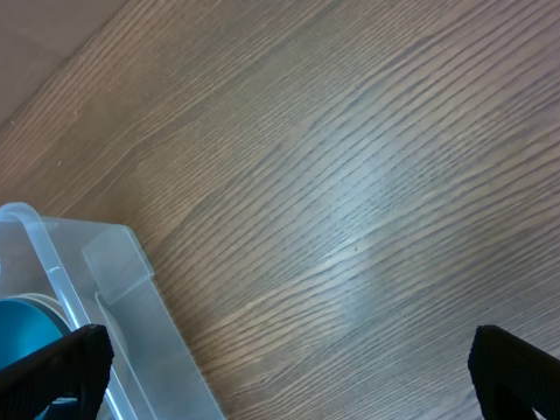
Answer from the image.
> Is the container @ (160, 385) less than 90cm away from the gripper tips or not?
Yes
